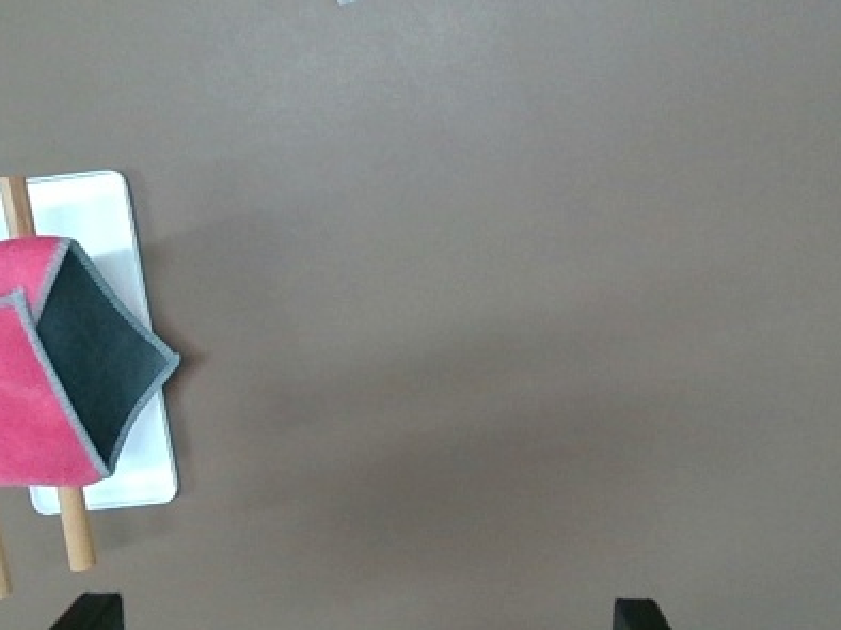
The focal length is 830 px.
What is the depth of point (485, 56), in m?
0.555
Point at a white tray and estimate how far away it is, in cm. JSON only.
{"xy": [84, 206], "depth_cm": 56.7}
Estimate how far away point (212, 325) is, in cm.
58.5
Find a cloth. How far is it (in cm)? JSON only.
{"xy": [37, 370], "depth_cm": 46.8}
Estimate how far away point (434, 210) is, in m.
0.571
